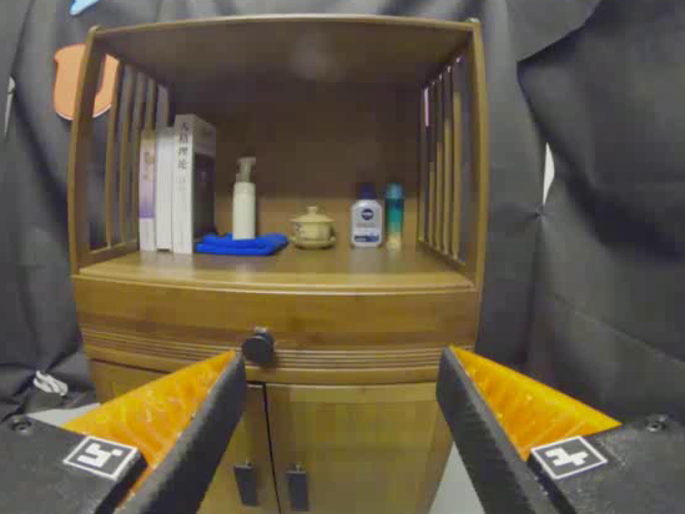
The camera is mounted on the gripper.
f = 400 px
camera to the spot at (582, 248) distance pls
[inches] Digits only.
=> 34.5
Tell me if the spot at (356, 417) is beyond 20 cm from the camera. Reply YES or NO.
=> YES
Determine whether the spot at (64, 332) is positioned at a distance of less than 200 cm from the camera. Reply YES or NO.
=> YES
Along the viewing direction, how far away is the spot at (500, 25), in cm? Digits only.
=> 97.5
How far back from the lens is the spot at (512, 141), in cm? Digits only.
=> 103.8
